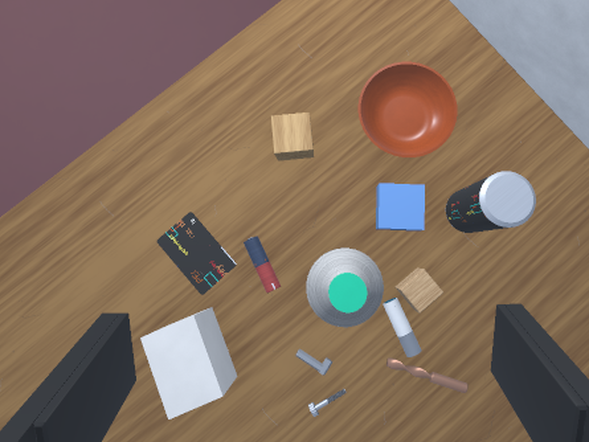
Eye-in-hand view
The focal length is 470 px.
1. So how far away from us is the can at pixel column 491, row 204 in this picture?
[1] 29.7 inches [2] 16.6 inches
2
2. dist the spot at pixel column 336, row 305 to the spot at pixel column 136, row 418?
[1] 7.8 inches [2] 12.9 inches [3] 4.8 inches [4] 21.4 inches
2
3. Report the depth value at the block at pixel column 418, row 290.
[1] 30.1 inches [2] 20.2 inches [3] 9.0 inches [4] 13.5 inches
2
